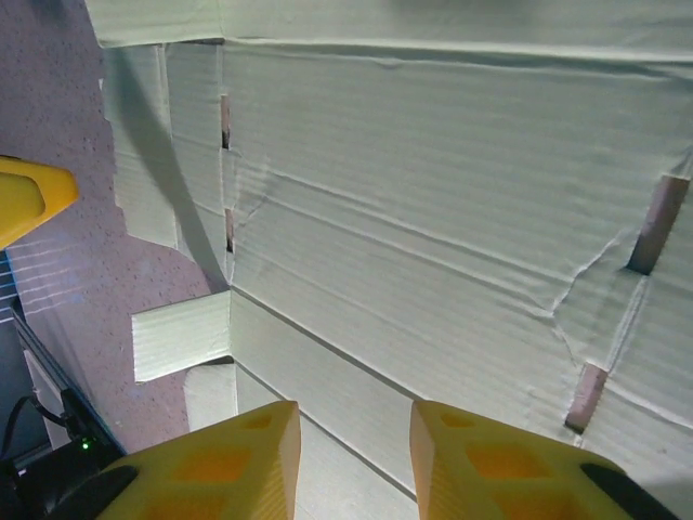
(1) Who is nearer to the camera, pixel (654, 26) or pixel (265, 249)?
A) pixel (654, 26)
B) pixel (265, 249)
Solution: A)
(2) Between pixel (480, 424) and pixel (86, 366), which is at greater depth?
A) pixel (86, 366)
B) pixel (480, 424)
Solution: A)
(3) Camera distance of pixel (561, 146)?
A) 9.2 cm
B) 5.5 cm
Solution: A)
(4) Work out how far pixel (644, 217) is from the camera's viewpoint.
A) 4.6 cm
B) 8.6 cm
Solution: B)
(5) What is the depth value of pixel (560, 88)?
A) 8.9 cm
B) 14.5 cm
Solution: A)
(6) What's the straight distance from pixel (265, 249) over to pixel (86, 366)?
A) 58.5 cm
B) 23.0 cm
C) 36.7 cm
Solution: C)
